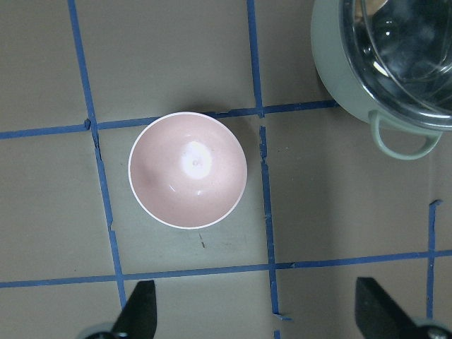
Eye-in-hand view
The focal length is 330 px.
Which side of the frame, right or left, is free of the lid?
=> left
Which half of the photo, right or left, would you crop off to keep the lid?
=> left
